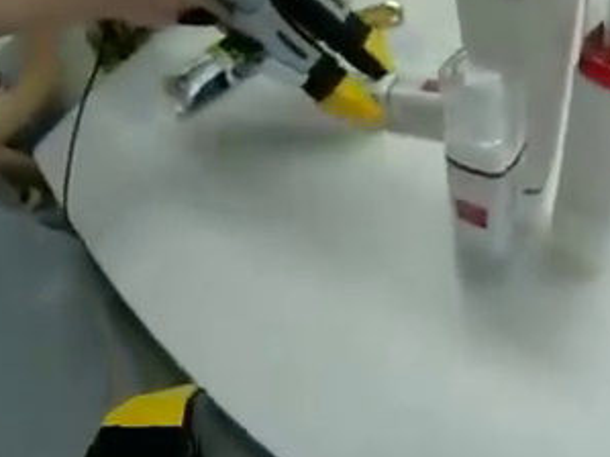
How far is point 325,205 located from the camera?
0.941ft

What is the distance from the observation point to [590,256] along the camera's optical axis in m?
0.199

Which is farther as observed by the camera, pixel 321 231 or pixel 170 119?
pixel 170 119

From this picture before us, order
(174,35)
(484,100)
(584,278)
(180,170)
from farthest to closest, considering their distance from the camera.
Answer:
1. (174,35)
2. (180,170)
3. (584,278)
4. (484,100)

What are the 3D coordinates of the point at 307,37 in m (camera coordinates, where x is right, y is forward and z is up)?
(-0.004, 0.277, 0.129)

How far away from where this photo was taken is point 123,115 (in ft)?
1.569

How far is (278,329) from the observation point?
0.804ft

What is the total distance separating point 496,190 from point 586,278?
0.089m

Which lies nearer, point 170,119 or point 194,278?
point 194,278

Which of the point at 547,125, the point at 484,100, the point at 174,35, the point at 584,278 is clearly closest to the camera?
the point at 484,100

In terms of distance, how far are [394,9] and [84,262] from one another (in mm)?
397

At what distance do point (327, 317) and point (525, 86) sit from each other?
15.8 cm

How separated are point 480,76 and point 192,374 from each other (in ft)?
0.728

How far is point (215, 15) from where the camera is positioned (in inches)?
10.60

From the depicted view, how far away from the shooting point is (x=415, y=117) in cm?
29.0

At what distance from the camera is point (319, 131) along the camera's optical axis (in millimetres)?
334

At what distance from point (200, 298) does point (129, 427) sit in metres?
0.185

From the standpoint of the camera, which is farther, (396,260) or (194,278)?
(194,278)

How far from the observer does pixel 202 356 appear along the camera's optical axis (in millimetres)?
252

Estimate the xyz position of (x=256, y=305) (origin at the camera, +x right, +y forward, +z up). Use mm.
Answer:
(-31, 260, -46)

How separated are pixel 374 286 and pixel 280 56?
0.518ft

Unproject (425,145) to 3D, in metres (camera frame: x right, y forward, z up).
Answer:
(0.082, 0.288, 0.058)

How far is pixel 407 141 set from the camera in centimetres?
29.6
